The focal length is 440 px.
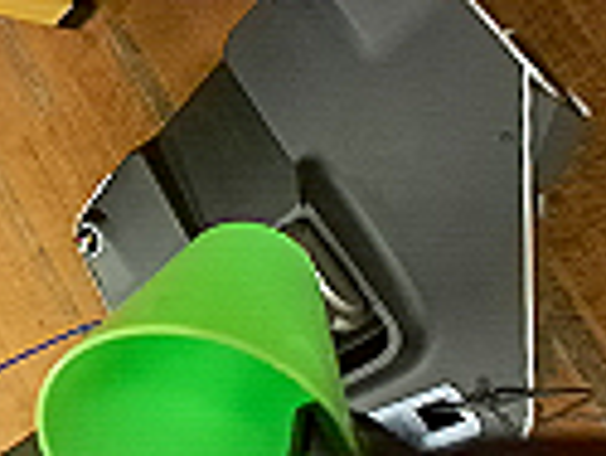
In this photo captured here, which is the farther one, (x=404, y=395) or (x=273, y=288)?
(x=404, y=395)

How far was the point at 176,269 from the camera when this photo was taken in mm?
138

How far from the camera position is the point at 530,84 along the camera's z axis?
0.392m

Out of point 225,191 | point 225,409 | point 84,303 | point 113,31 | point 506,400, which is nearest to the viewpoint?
point 225,409

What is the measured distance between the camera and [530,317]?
413 mm

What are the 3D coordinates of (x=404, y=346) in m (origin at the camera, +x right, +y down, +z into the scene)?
(0.101, 0.120, 0.452)

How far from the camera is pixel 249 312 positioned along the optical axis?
0.365 ft

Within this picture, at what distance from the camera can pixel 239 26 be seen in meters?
0.507

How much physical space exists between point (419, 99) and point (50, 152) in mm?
987

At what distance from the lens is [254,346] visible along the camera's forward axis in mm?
97

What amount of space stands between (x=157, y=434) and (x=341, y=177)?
1.235 ft

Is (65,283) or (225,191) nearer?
(225,191)

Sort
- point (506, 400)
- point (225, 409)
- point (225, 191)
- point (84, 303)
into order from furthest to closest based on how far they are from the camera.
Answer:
point (84, 303), point (225, 191), point (506, 400), point (225, 409)

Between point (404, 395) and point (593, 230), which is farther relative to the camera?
point (593, 230)

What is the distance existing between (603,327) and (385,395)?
41.1cm

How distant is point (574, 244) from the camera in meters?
0.675

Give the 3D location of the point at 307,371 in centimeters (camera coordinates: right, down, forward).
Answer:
(0.1, 3.2, 10.0)

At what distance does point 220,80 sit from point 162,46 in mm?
368

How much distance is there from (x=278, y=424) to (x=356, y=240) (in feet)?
1.110

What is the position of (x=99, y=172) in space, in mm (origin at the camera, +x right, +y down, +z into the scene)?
(-486, -134, 1006)

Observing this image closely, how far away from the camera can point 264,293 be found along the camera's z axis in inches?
4.94

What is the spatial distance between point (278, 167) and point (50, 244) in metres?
0.904

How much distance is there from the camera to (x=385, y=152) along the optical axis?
45.1 cm
